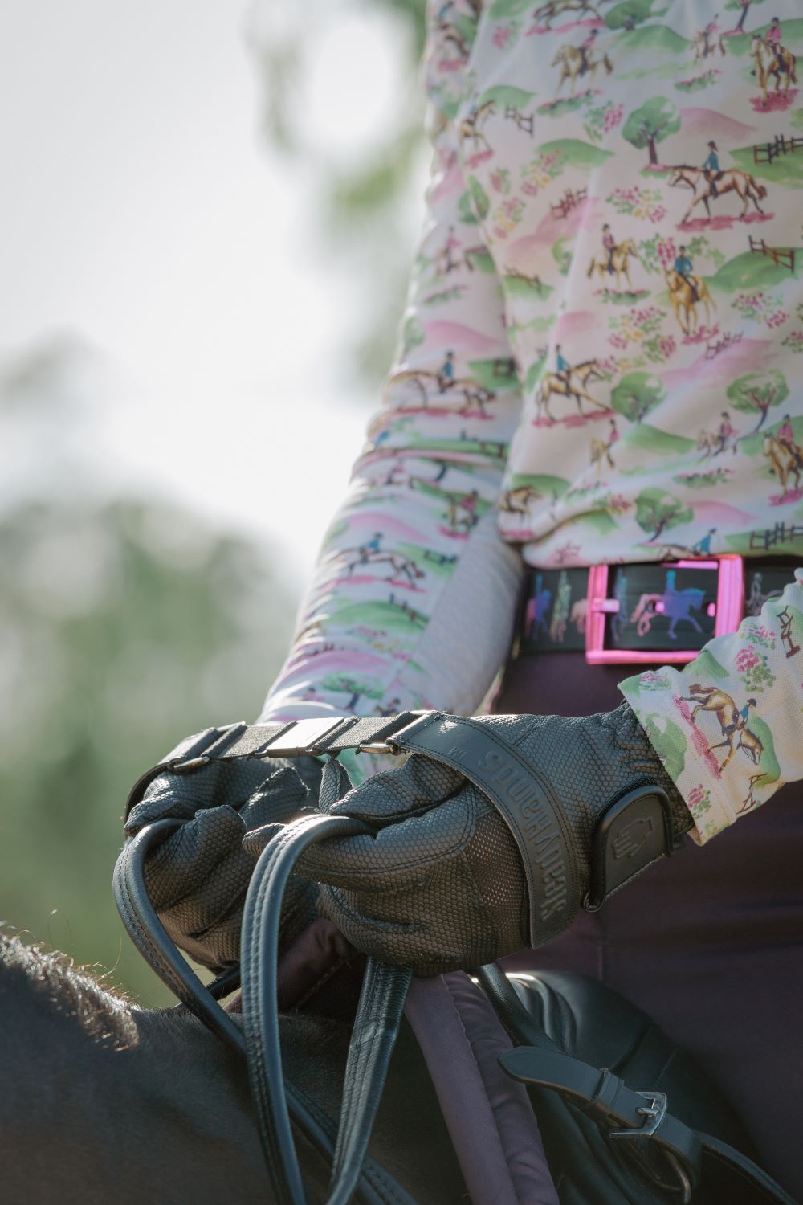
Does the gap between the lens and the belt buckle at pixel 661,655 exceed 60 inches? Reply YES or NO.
NO

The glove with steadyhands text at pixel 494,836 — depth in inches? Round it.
27

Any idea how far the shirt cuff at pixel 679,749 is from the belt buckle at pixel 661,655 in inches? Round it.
5

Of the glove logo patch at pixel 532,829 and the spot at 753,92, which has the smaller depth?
glove logo patch at pixel 532,829

